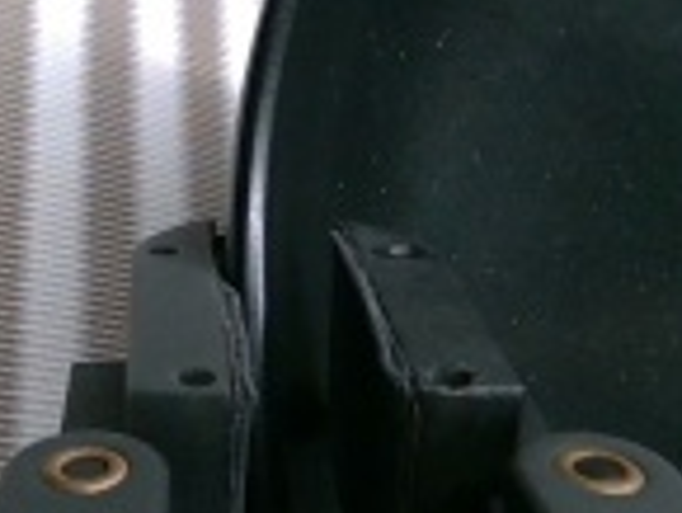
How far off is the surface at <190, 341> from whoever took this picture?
The surface at <190, 341> sits about 8.3 cm away.
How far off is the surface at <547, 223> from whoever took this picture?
The surface at <547, 223> sits about 18.7 cm away.
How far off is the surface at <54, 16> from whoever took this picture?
The surface at <54, 16> sits about 19.6 cm away.
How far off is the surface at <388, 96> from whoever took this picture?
The surface at <388, 96> sits about 15.2 cm away.
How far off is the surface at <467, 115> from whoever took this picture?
The surface at <467, 115> sits about 17.5 cm away.
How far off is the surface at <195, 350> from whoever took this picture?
The surface at <195, 350> sits about 8.1 cm away.
